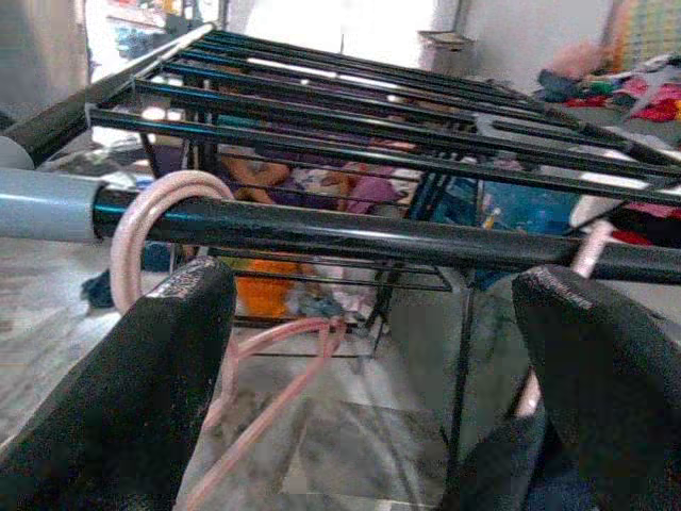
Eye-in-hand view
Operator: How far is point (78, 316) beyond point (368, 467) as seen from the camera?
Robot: 0.279m
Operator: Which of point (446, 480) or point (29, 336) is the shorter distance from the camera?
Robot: point (446, 480)
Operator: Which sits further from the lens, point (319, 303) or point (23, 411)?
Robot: point (319, 303)
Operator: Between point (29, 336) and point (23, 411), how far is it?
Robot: 0.278m
